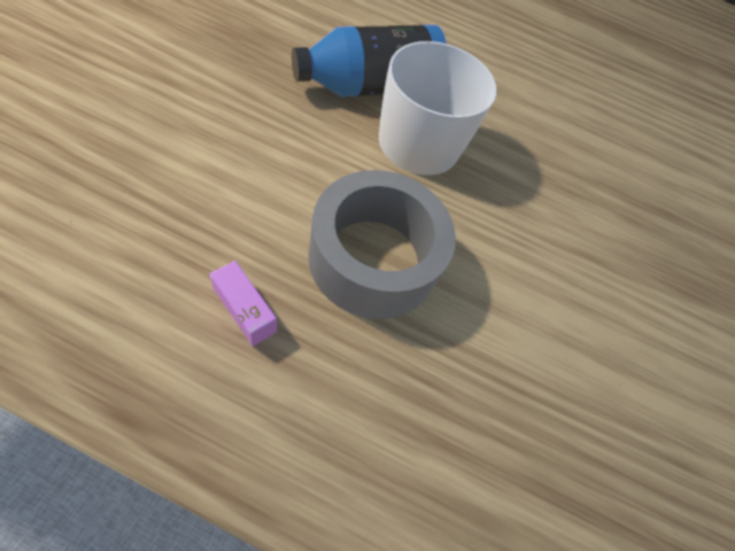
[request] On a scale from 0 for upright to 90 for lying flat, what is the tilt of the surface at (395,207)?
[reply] 0 deg
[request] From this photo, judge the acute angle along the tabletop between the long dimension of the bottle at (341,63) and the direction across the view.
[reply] 17 deg
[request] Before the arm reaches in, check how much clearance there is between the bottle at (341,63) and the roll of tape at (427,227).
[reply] 12.0 cm
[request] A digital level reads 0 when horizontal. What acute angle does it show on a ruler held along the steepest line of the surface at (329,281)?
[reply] 90 deg
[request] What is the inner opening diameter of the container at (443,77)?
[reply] 9.1 cm
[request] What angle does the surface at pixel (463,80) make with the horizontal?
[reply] 87 deg
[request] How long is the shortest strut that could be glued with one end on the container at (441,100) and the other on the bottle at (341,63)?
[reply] 0.8 cm
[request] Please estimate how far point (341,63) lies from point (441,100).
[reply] 10.6 cm
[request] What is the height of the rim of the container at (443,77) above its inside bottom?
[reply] 7.5 cm
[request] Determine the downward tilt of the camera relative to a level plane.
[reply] 60 deg
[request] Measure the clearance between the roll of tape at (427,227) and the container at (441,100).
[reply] 4.7 cm
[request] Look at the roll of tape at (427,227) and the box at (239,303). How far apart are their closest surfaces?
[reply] 4.6 cm
